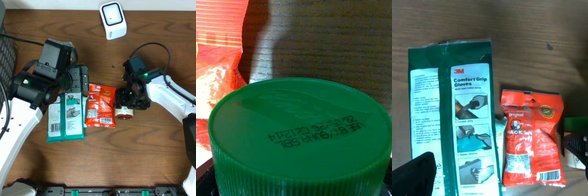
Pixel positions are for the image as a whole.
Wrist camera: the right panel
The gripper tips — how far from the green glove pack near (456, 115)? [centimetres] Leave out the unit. 19.1
